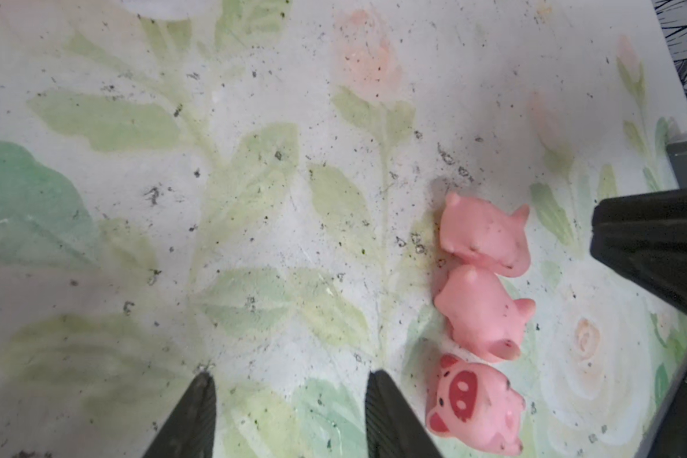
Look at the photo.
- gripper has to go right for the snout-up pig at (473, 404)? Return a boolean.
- True
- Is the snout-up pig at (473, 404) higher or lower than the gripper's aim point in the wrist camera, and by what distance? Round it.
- 6 cm down.
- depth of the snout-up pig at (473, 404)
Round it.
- 16 cm.
